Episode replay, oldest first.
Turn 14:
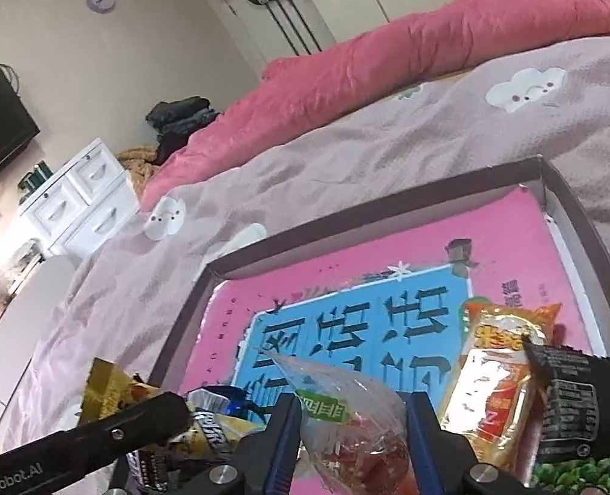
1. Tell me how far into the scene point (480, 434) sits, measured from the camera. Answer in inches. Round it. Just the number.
4
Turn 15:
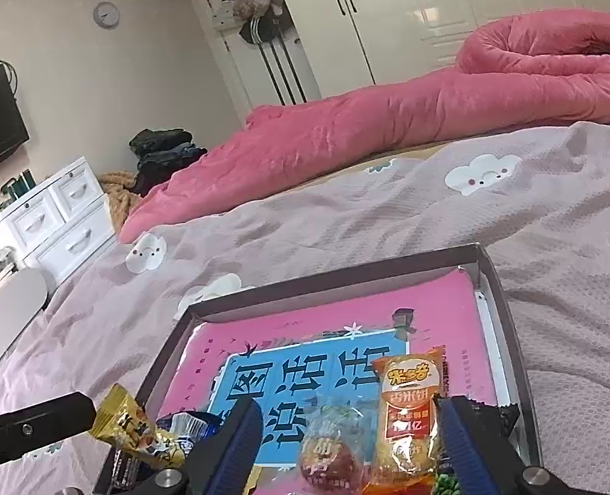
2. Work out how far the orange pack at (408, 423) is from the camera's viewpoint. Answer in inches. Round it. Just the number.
7
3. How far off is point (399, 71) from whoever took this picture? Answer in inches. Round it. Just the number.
91
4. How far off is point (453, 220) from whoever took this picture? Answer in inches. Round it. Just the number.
14
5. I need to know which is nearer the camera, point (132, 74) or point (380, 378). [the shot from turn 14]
point (380, 378)
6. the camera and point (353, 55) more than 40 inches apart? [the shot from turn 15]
Yes
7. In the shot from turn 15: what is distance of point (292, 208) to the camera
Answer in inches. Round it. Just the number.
21
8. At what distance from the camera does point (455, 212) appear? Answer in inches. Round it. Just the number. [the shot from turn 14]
10
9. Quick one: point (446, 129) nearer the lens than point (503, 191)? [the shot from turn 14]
No
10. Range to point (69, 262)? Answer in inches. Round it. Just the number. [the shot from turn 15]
54
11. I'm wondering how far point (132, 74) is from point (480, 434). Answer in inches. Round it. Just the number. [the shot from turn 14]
104
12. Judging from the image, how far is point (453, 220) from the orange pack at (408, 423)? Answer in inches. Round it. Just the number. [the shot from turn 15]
9
